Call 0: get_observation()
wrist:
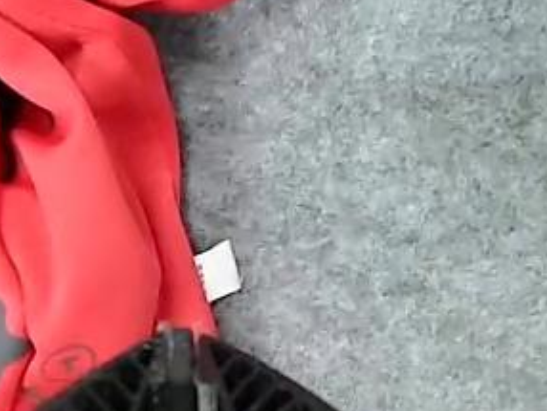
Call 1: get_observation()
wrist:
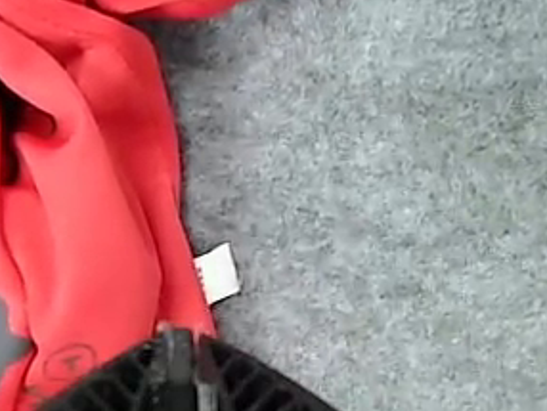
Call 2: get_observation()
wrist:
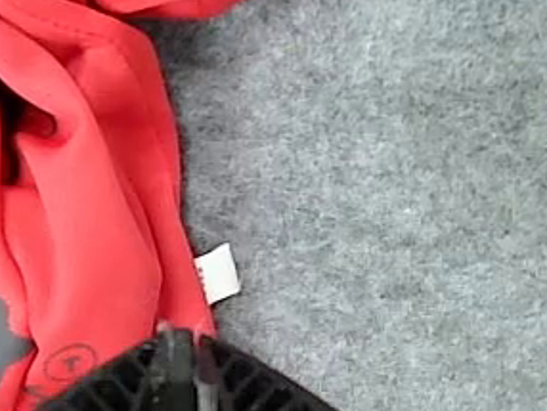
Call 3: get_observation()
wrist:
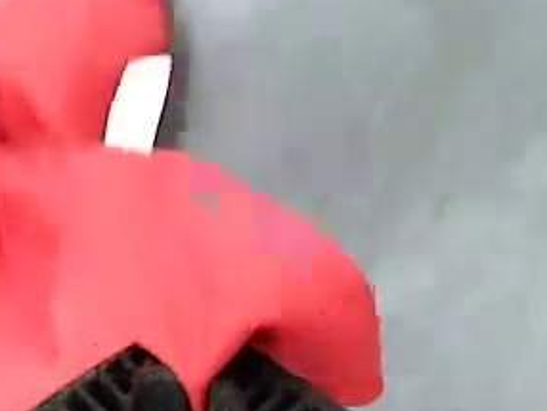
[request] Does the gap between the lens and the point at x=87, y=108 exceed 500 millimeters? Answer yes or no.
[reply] No
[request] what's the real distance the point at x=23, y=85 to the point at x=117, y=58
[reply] About 30 millimeters
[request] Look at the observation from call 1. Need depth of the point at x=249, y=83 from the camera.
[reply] About 220 millimeters
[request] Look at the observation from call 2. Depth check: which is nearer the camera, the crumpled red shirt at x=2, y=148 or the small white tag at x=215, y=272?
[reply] The crumpled red shirt
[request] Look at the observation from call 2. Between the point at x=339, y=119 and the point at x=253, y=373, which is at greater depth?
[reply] The point at x=339, y=119
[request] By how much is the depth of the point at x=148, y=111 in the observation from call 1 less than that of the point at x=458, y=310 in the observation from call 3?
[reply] 91 millimeters
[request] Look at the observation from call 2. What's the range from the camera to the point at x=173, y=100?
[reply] About 220 millimeters
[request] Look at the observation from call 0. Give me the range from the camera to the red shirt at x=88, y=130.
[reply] About 173 millimeters
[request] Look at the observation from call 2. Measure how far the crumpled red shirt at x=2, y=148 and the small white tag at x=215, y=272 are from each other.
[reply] About 70 millimeters
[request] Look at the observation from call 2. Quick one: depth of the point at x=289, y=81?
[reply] About 220 millimeters
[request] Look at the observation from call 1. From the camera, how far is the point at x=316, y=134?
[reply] About 224 millimeters
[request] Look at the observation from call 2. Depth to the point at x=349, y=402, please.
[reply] About 239 millimeters
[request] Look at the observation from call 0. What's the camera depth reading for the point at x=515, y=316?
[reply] About 234 millimeters
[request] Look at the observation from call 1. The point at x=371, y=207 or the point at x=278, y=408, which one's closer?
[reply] The point at x=278, y=408
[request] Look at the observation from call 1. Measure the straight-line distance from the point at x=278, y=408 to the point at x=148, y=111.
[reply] About 98 millimeters
